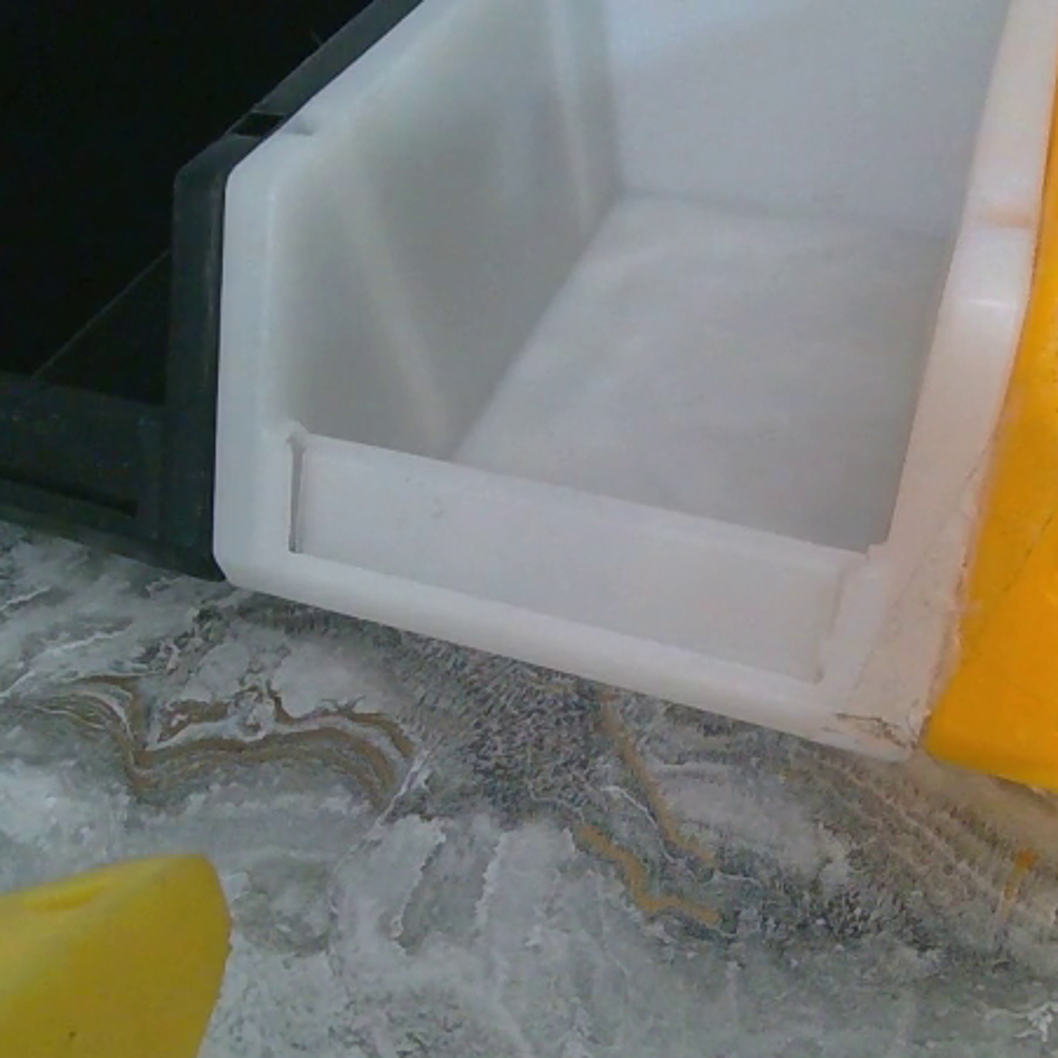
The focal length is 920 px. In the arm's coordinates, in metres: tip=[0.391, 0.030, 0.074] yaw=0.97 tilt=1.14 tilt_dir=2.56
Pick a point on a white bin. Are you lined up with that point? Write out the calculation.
White bin: at (627, 299)
Going straight down, the gripper lands at: (699, 1043)
Gap right in the image ~ -0.018 m
Gap up in the image ~ 0.180 m
Image right, in the arm's axes = (cos(yaw), sin(yaw)) = (cos(0.97), sin(0.97)) = (0.565, 0.825)
Image up, in the arm's axes = (-sin(yaw), cos(yaw)) = (-0.825, 0.565)
Move = gap right * image right + gap up * image up = -0.018 * (0.565, 0.825) + 0.180 * (-0.825, 0.565) = (-0.159, 0.087) m
New position = tip + move = (0.391, 0.030) + (-0.159, 0.087) = (0.232, 0.117) m
Length of the move = sqrt((-0.159)**2 + 0.087**2) = 0.181 m
Lined up (within 0.02 m)? 0.181 >= 0.02, so no
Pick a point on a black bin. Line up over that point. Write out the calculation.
Black bin: at (80, 130)
Going straight down, the gripper lands at: (699, 1043)
Gap right in the image ~ -0.156 m
Gap up in the image ~ 0.202 m
Image right, in the arm's axes = (cos(yaw), sin(yaw)) = (cos(0.97), sin(0.97)) = (0.565, 0.825)
Image up, in the arm's axes = (-sin(yaw), cos(yaw)) = (-0.825, 0.565)
Move = gap right * image right + gap up * image up = -0.156 * (0.565, 0.825) + 0.202 * (-0.825, 0.565) = (-0.255, -0.015) m
New position = tip + move = (0.391, 0.030) + (-0.255, -0.015) = (0.136, 0.015) m
Length of the move = sqrt((-0.255)**2 + (-0.015)**2) = 0.255 m
Lined up already (within 0.02 m)? 0.255 >= 0.02, so no
